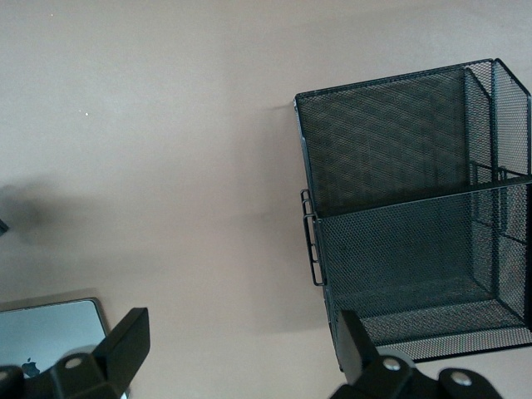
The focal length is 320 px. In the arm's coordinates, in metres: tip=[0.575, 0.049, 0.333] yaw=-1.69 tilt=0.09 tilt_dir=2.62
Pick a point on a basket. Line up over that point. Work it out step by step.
Basket: at (416, 199)
Spot straight below the gripper: (266, 195)
Offset right in the picture ≈ 0.163 m
Offset up in the picture ≈ 0.024 m
Picture right, in the arm's axes = (cos(yaw), sin(yaw)) = (cos(-1.69), sin(-1.69)) = (-0.119, -0.993)
Picture up, in the arm's axes = (-sin(yaw), cos(yaw)) = (0.993, -0.119)
Move = offset right · picture right + offset up · picture up = 0.163 · (-0.119, -0.993) + 0.024 · (0.993, -0.119) = (0.004, -0.165) m
New position = tip + move = (0.575, 0.049) + (0.004, -0.165) = (0.579, -0.116) m
Length of the move = √(0.004² + (-0.165)²) = 0.165 m
Lined up to begin with (within 0.02 m)? 0.165 ≥ 0.02, so no
